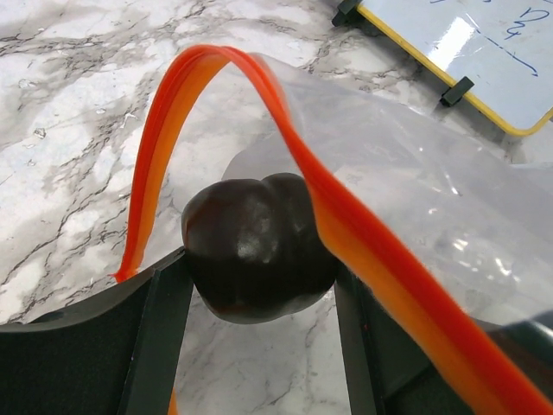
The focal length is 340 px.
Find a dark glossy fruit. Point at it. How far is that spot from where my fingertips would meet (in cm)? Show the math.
Where the fingertips would meet: pixel (263, 254), depth ≈ 14.9 cm
Dark glossy fruit: pixel (262, 265), depth ≈ 11.6 cm
Ahead = object depth - fingertip depth = 11.6 - 14.9 = -3.3 cm
Right of the fingertips ≈ 0.1 cm
Down from the fingertips ≈ 0.0 cm
Total distance = √(ahead² + right² + down²) = √((-3.3)² + 0.1² + 0.0²) = 3.3 cm
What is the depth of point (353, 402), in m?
0.114
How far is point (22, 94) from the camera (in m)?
0.233
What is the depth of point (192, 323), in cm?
19.4
